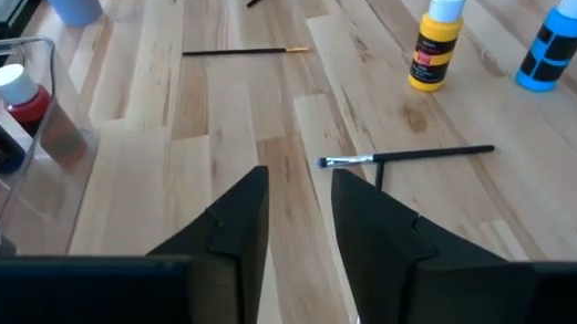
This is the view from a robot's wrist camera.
Versus the blue bottle at [556, 31], is the yellow bottle at [435, 37] further right or further left in the image?
left

gripper goes 0.4 metres forward, fingertips past the blue bottle at [556, 31]?
yes

Approaching the blue bottle at [556, 31]: gripper up or down in frame?
up

